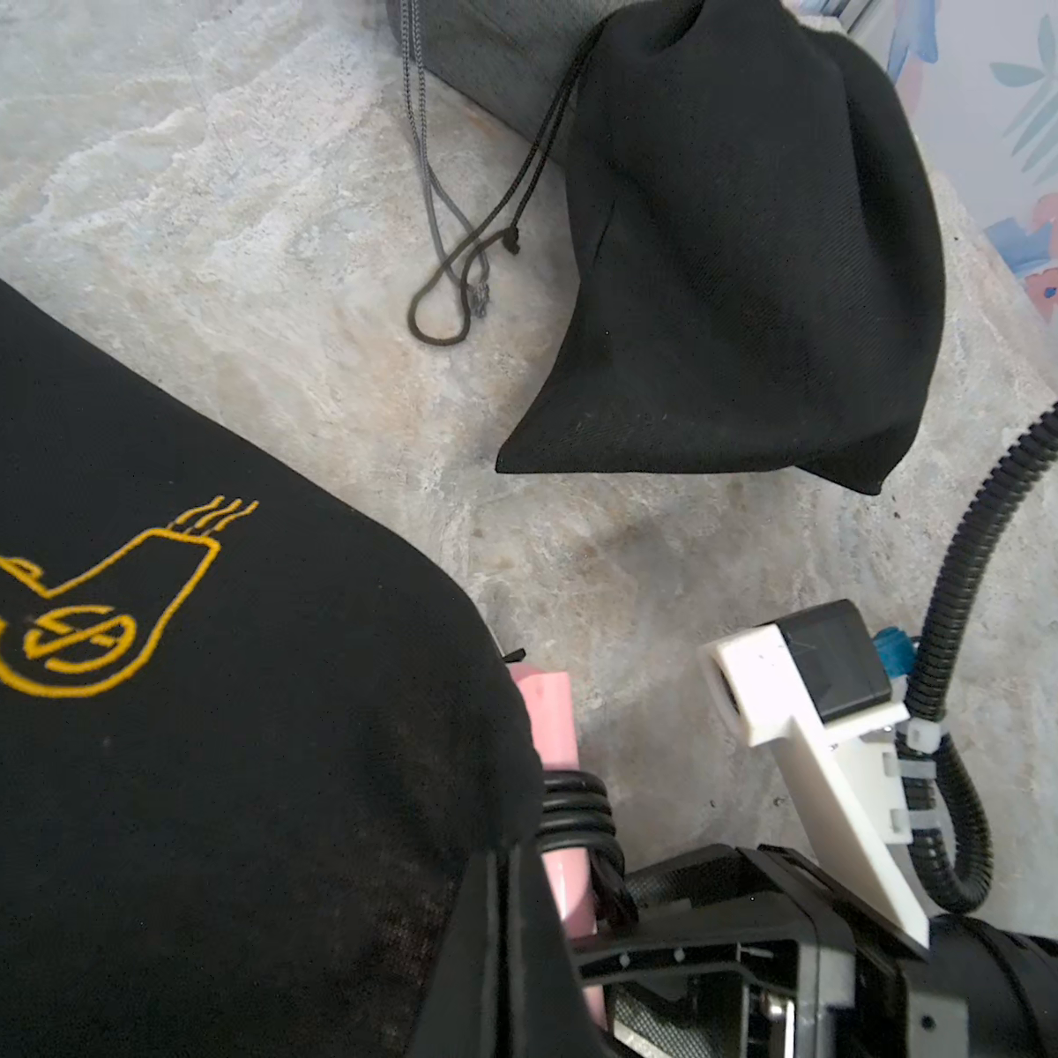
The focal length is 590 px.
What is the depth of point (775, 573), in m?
0.301
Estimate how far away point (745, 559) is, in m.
0.298
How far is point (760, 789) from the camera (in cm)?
25.8
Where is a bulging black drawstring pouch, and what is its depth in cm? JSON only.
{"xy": [757, 248], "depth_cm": 21.6}
